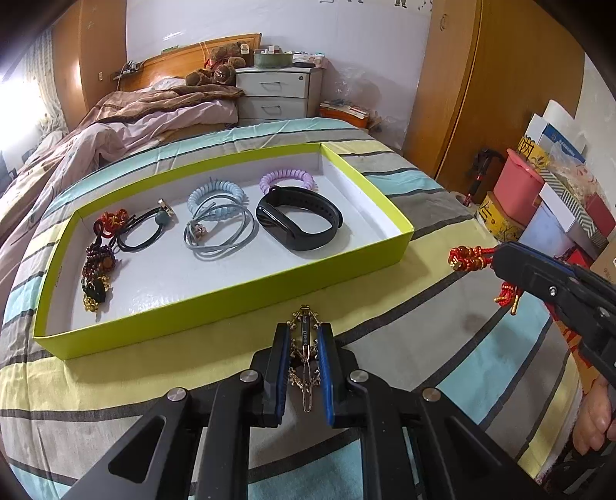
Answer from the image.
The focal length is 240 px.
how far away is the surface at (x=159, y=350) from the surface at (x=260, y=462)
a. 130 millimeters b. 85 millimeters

b

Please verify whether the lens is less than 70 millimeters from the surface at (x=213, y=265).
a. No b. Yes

a

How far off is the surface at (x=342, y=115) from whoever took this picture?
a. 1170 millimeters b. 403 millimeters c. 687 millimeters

a

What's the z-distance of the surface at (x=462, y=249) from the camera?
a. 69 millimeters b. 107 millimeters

b

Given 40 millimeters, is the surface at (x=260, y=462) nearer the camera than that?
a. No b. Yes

a

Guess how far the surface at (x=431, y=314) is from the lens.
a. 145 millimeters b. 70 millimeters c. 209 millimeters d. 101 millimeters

a

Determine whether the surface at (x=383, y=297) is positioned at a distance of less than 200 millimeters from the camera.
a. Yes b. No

a

